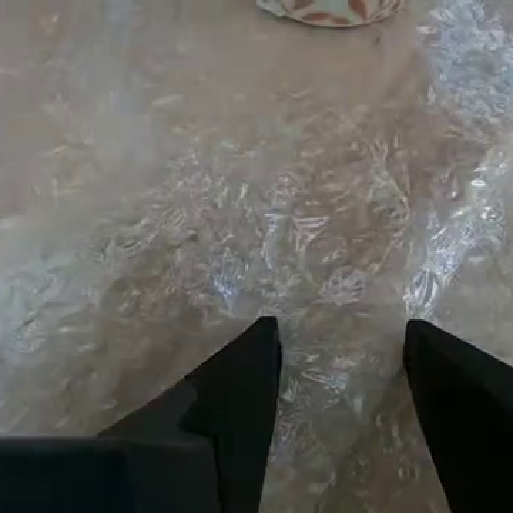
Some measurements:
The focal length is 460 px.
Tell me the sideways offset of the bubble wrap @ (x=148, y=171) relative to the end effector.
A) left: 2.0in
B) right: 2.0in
A
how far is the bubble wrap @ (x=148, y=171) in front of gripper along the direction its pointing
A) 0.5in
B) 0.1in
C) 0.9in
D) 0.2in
C
